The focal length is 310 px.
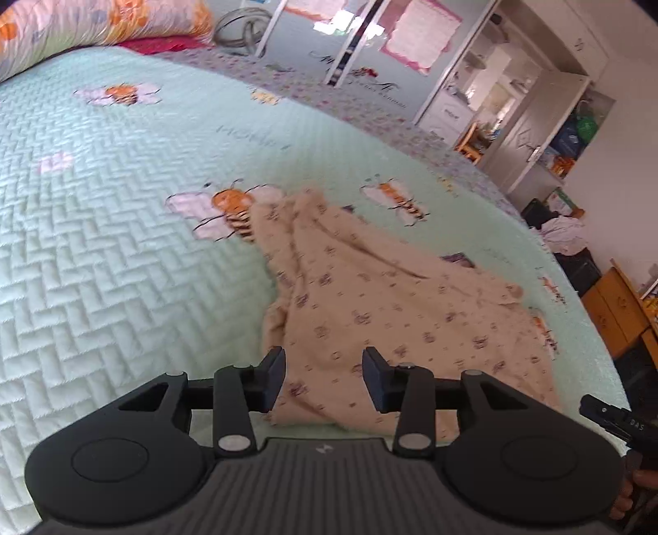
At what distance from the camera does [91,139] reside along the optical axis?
283 mm

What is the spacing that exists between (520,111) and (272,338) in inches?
146.17

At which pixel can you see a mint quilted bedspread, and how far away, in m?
(103,247), 0.208 m

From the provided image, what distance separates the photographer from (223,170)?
36.4 cm

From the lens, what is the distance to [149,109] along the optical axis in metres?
0.399

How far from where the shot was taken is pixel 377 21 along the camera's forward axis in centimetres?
164.2

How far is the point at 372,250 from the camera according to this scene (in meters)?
0.365

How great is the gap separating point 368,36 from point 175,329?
2444mm

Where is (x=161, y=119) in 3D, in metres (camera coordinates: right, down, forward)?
(-0.258, -0.253, 0.389)

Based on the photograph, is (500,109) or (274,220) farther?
(500,109)

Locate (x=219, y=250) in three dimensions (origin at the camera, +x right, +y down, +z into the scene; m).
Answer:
(-0.095, -0.026, 0.269)

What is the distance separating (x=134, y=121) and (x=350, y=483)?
1.664ft

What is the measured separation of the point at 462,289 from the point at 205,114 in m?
0.521

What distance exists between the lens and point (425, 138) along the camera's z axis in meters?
1.298

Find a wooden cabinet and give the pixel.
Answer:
[617,305]

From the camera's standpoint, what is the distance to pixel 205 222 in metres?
0.285

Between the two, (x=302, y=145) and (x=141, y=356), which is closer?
(x=141, y=356)

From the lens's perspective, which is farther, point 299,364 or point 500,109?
point 500,109

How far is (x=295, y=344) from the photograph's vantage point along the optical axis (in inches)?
8.48
